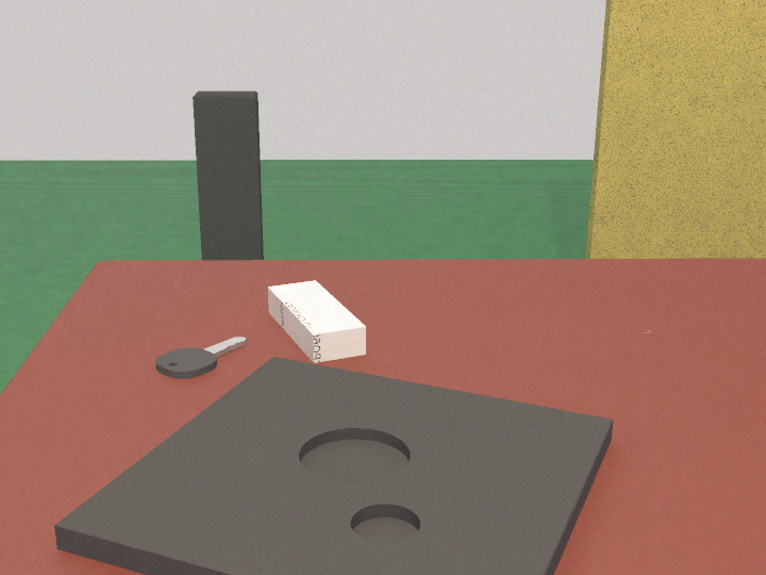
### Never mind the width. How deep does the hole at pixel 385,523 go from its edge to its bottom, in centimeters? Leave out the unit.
0.5

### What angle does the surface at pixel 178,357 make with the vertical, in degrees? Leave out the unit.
89

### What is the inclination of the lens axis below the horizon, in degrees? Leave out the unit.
20

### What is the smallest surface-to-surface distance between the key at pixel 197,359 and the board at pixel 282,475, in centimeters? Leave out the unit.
2.8

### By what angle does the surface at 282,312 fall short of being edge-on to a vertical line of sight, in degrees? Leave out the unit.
1

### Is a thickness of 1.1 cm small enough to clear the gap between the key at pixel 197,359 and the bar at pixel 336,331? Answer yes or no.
Yes.

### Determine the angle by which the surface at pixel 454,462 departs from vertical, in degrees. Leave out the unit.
90

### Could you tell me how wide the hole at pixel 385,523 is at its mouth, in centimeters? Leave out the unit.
2.3

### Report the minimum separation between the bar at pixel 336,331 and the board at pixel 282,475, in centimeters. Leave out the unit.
1.9

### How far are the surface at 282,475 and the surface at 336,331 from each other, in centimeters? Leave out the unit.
12.2

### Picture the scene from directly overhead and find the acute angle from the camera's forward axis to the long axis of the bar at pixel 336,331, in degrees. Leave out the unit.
23

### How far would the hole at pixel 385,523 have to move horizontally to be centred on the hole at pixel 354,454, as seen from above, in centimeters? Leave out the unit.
4.6

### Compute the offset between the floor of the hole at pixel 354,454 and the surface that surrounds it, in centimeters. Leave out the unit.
0.5

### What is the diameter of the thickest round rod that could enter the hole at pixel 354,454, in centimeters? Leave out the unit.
4.1

